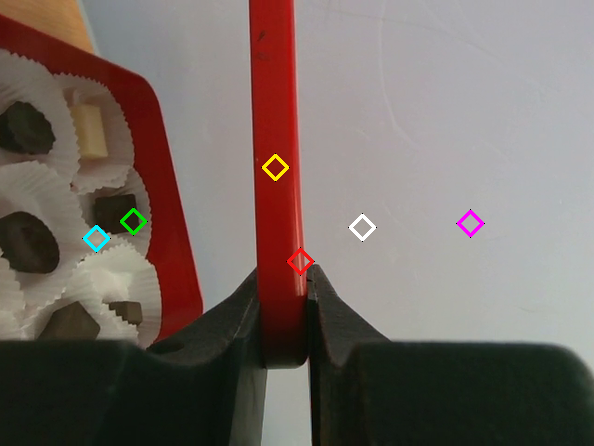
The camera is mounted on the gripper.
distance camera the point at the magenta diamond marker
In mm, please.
409
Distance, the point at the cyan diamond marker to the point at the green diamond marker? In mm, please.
43
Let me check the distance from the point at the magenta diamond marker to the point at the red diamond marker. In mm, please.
347
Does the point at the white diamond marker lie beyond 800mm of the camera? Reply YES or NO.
NO
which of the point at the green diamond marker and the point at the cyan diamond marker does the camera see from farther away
point at the green diamond marker
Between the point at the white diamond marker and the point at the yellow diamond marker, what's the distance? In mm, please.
325
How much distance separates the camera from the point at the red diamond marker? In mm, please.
111
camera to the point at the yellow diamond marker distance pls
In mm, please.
109
